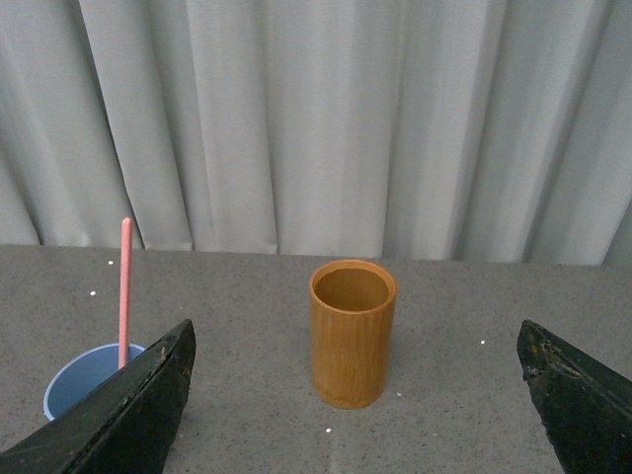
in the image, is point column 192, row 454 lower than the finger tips Yes.
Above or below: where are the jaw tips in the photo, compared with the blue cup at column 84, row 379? Above.
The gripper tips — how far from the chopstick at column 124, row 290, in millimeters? Roughly 228 millimeters.
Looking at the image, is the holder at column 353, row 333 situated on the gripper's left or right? Right.
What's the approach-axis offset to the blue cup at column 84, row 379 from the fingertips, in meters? Roughly 0.145 meters.
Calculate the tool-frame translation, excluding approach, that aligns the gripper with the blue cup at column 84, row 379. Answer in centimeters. Left 20.1 centimeters and down 19.1 centimeters.
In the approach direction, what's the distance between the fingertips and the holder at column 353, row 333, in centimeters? Roughly 18.0 centimeters.
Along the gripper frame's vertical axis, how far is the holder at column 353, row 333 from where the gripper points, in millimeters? Down 170 millimeters.
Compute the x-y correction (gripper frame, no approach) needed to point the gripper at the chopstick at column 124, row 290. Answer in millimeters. Left 144 millimeters and down 99 millimeters.
